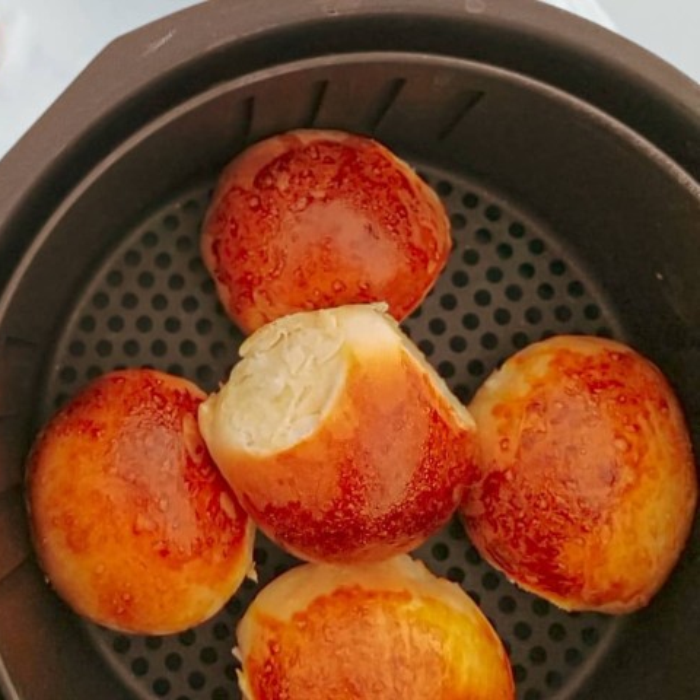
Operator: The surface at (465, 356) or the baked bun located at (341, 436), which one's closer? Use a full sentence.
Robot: In the comparison between the baked bun located at (341, 436) and the surface at (465, 356), the closer to the camera is the baked bun located at (341, 436).
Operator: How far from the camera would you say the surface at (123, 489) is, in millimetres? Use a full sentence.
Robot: Seen from the camera, the surface at (123, 489) lies at a depth of 392mm.
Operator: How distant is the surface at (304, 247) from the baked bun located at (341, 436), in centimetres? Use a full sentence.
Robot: distance from the baked bun located at (341, 436) to the surface at (304, 247) is roughly 6cm
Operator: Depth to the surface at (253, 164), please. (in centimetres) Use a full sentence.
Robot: Measured from the camera, the surface at (253, 164) is 42cm away.
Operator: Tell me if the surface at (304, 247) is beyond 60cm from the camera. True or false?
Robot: False
